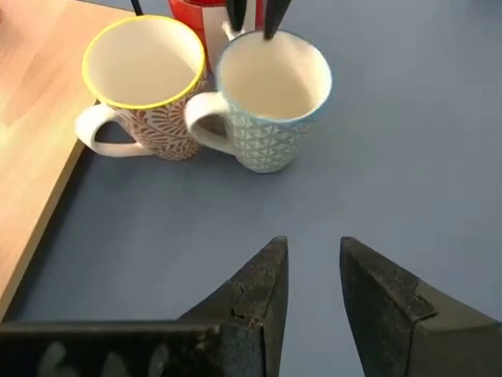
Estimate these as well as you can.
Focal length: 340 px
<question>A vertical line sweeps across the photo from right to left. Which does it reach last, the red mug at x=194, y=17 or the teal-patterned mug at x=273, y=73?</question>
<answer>the red mug</answer>
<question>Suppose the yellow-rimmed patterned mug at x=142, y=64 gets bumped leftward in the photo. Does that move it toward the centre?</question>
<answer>no</answer>
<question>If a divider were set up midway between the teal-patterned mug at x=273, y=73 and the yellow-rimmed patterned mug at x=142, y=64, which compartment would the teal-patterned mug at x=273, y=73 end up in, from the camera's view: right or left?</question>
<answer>right</answer>
